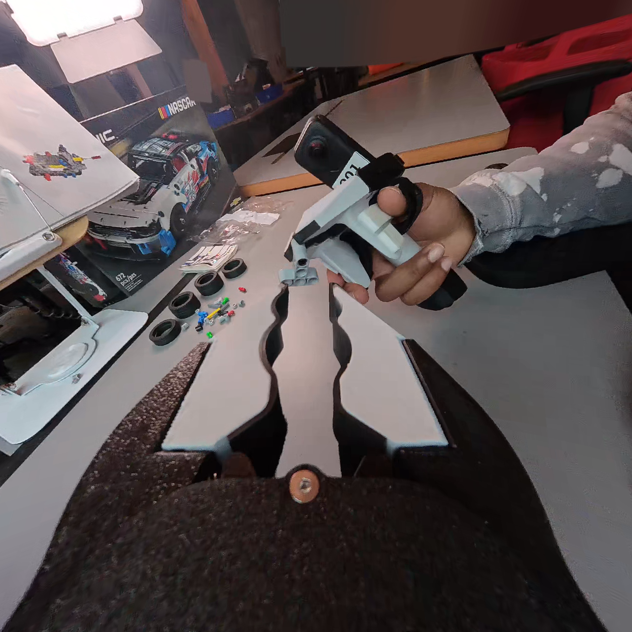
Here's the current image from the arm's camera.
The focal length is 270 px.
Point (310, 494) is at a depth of two inches.
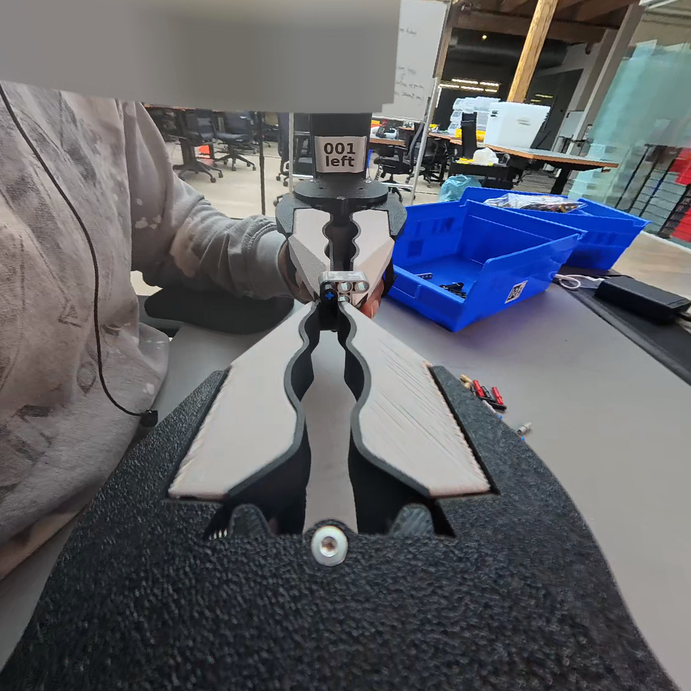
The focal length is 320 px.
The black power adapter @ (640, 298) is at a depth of twenty inches.
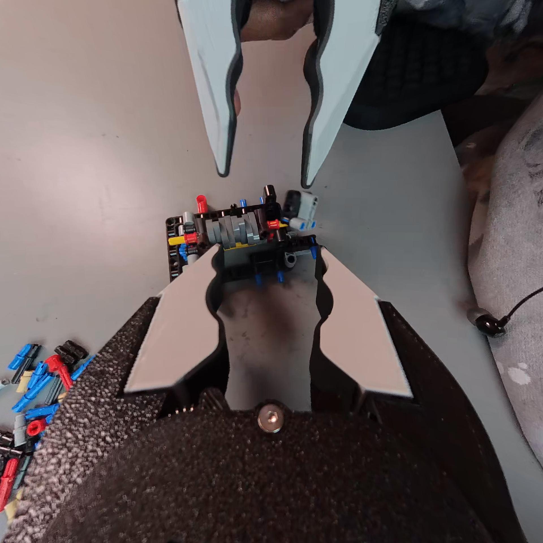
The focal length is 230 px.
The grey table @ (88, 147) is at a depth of eight inches.
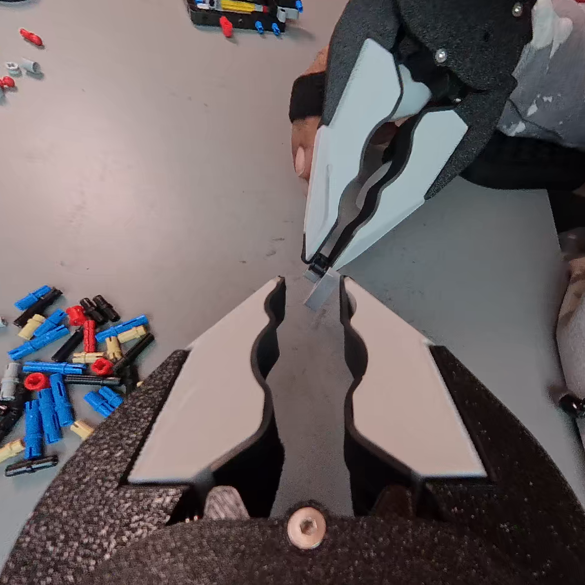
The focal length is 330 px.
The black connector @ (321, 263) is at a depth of seven inches.
